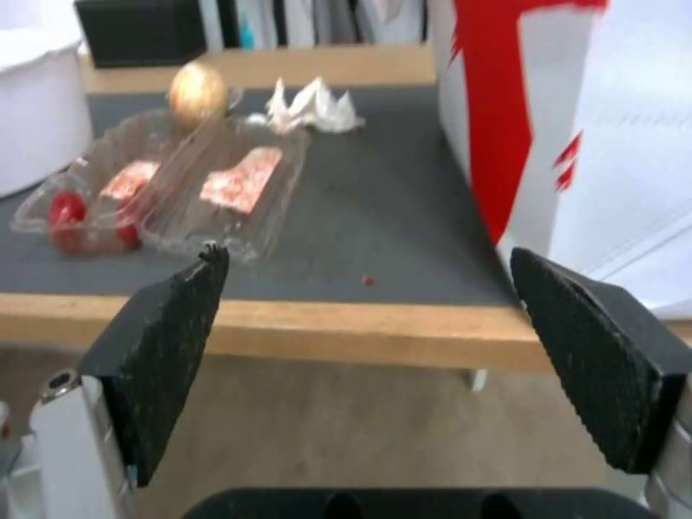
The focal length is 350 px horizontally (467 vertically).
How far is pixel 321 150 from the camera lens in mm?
415

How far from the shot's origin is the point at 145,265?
0.952ft

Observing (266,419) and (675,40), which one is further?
(266,419)

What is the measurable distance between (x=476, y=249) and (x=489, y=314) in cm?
5.9

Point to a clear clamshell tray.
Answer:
(173, 187)

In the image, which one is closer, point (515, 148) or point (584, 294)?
point (584, 294)

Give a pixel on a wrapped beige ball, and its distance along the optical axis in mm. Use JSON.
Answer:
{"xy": [197, 93], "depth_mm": 455}

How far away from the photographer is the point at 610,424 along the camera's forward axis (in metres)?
0.082

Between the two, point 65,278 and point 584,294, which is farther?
point 65,278

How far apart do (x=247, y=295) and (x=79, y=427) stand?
0.203 metres

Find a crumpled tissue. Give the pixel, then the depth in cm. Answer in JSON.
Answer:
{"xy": [311, 107], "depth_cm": 44.8}

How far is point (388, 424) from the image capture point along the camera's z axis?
1.049 m

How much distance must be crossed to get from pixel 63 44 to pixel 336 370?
3.093 feet

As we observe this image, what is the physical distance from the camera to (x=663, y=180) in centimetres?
18.6

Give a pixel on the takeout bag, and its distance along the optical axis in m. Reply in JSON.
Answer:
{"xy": [569, 122], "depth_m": 0.177}

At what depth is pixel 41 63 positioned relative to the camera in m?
0.352

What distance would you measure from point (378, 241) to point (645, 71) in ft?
0.615

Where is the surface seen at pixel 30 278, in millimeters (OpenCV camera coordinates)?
(-258, 14, 283)

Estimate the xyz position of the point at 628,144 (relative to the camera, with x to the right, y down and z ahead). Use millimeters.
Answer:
(145, -43, 179)

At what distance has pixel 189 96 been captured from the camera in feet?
1.483

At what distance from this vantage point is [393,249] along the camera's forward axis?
296 millimetres
